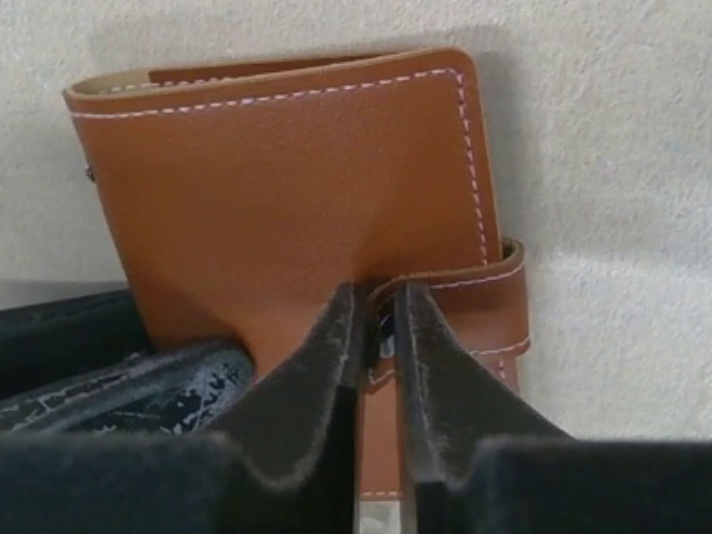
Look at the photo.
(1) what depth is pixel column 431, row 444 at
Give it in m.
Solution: Roughly 0.076 m.
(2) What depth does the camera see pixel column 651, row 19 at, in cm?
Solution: Approximately 12.9 cm.
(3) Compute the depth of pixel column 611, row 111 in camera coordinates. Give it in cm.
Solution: 14.0 cm, roughly.
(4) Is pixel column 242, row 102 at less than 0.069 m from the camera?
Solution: nope
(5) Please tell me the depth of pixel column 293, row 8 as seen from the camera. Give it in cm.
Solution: 14.5 cm, roughly.
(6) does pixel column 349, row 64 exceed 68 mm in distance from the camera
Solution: yep
